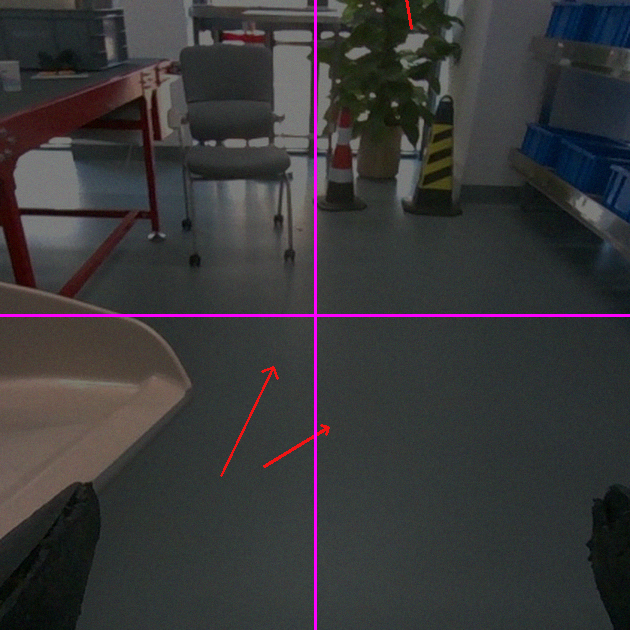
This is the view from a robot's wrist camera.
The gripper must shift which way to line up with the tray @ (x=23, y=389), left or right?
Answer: Left.
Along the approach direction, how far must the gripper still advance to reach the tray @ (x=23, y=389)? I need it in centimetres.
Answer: 16.7 cm.
